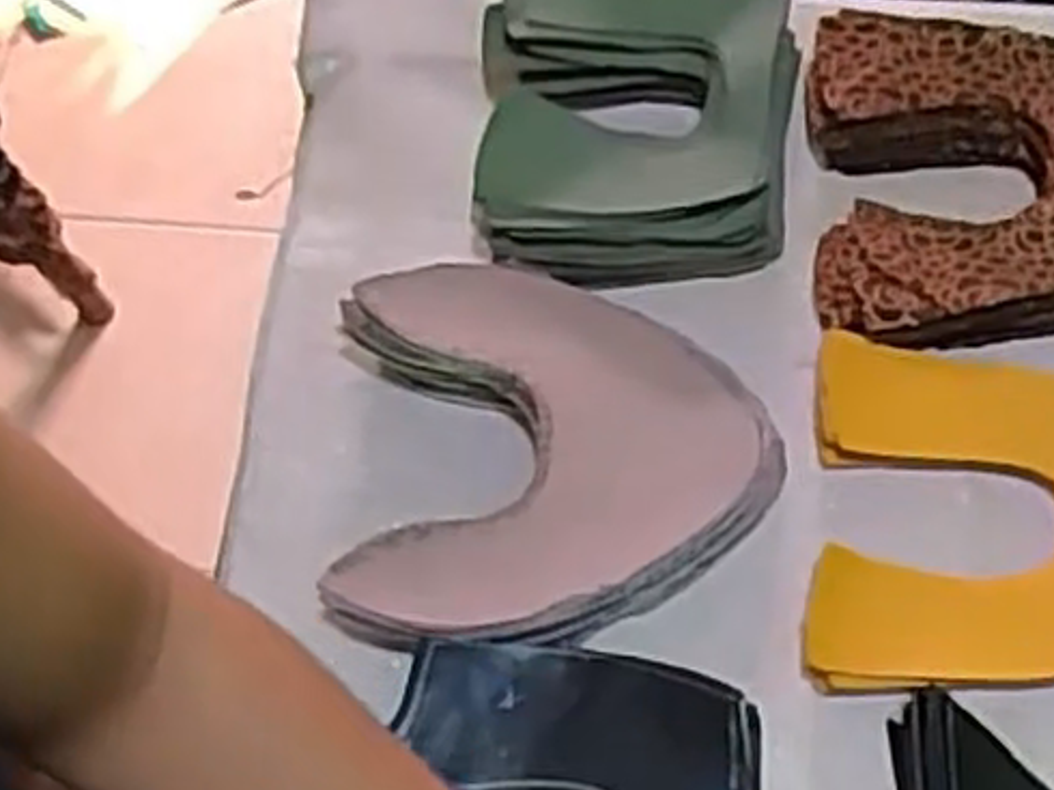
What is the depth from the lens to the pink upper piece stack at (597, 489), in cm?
62.5
